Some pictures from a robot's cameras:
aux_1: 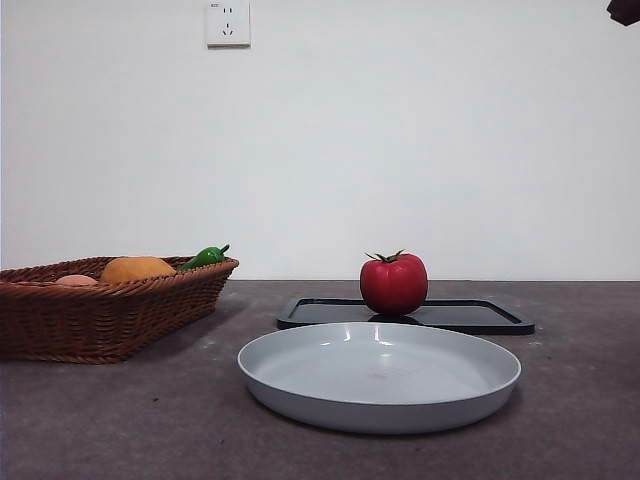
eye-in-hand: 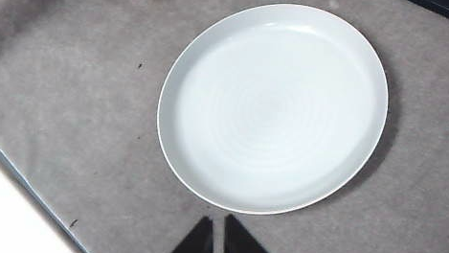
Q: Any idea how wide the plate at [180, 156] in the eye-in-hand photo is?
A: About 0.184 m.
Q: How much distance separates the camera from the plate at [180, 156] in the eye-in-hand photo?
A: About 0.356 m.
